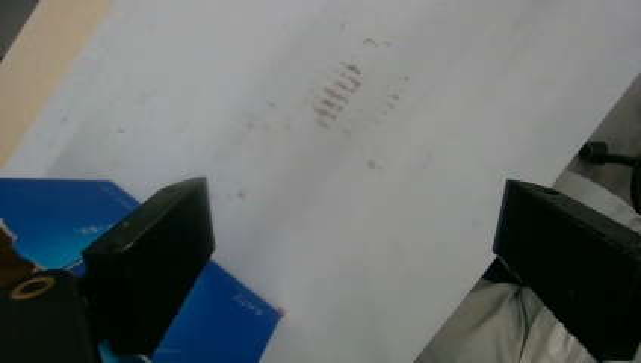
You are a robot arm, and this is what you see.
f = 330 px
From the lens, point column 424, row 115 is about 343 millimetres away.
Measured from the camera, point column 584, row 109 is 331 millimetres away.
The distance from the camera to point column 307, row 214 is 353 millimetres.
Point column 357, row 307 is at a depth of 351 millimetres.
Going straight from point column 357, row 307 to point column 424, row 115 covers 215 millimetres.
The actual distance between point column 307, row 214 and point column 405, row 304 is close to 142 millimetres.
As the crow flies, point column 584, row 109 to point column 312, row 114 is 278 millimetres.
